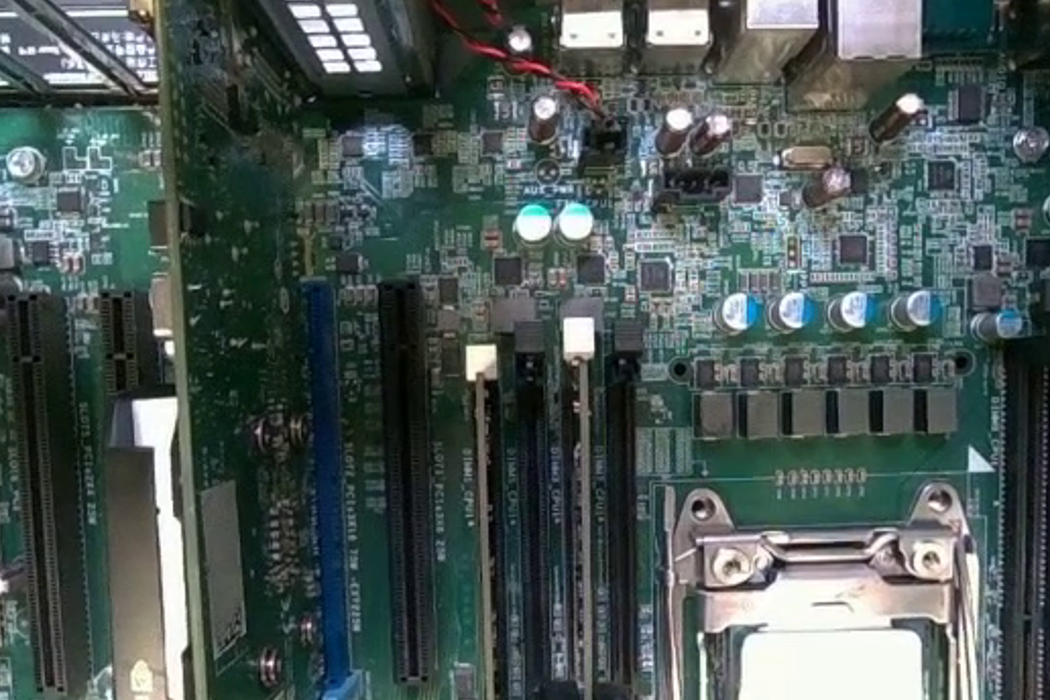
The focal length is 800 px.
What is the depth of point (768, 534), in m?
0.184
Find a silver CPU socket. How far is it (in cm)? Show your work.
Position in the image: (833, 656)
Endpoints: (669, 663), (978, 655)
Apparent span = √((978 - 669)² + (663 - 655)²) = 309 px
Physical span ≈ 7.3 cm
Depth = focal length × physical span / apparent span = 800 × 7.3 / 309 = 18.9 cm
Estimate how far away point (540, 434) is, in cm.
18.1
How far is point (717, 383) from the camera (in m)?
0.184
